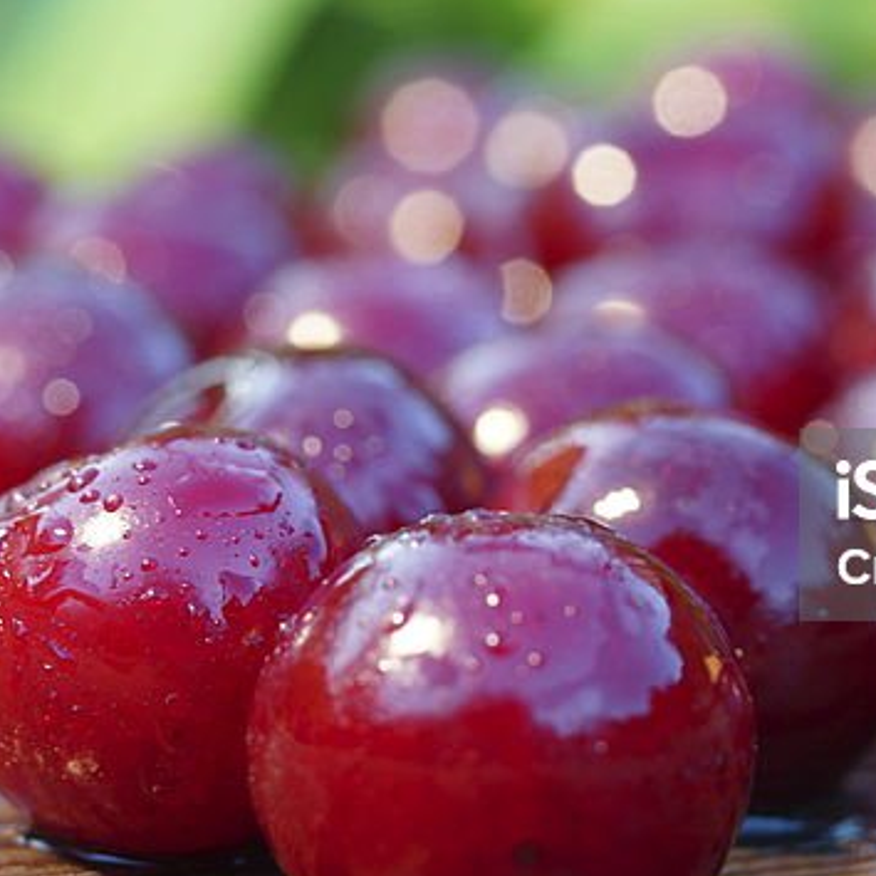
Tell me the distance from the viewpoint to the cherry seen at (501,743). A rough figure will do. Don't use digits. one hundred sixty-eight millimetres
